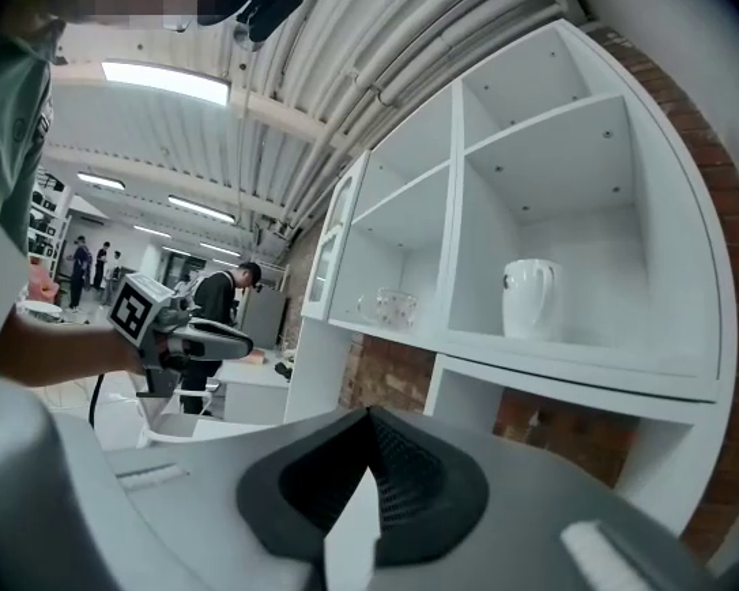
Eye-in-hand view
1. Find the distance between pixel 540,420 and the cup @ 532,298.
0.353 m
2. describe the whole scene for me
it's an indoor workspace with long ceiling lights and exposed pipes overhead. a white cabinet with open compartments stands on the right against brick, and a few people are standing further back on the left. a gripper fills the bottom of the view, and someone's arm is near another device with a black and white marker on it.
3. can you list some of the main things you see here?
there's a white shelf unit, a white mug, a clear patterned cup, some people, ceiling lights, pipes and a gripper.
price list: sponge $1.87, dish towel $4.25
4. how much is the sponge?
the sponge is $1.87.
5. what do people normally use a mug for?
it's normally used for drinking hot drinks like coffee or tea.
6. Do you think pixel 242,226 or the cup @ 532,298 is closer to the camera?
the cup @ 532,298
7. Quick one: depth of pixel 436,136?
0.555 m
